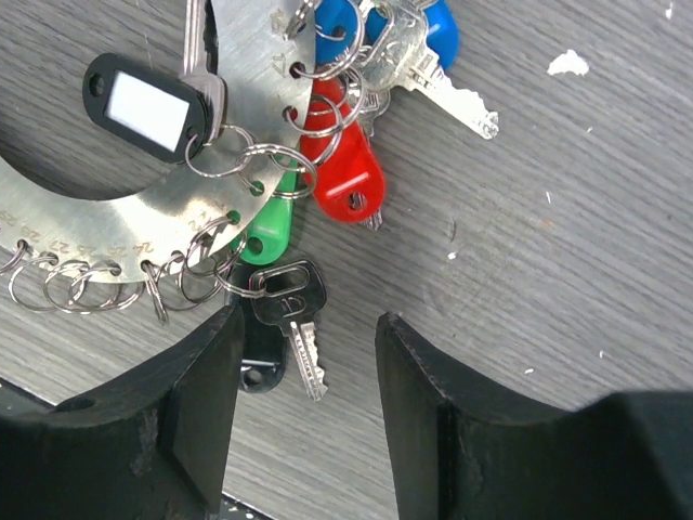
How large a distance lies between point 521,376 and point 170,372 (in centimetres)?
12.0

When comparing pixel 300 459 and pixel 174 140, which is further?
pixel 300 459

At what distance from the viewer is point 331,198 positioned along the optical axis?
0.141 metres

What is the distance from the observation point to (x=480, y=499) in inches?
2.44

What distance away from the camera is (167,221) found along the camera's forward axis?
0.458 feet

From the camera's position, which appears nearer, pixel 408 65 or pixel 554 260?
pixel 408 65

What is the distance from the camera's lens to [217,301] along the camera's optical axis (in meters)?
0.159

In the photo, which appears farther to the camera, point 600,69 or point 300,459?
point 300,459

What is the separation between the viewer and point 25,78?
5.50 inches

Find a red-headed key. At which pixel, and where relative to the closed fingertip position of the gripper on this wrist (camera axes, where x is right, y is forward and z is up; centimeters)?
(348, 173), offset (1.3, -1.2, 4.5)

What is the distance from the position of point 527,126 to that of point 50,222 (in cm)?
15.0

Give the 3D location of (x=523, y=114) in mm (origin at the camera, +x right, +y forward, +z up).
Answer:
(51, 139, 42)

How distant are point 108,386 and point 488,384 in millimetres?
71

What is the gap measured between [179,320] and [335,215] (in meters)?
0.068

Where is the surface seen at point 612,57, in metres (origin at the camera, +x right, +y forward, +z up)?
(0.074, 0.135, 0.056)

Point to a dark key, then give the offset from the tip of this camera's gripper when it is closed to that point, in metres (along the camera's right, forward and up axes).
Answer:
(289, 298), offset (-0.006, 0.006, 0.007)

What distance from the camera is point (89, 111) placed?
138 mm

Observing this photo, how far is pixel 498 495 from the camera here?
2.31 inches

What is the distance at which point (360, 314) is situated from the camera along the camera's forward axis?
0.158 metres
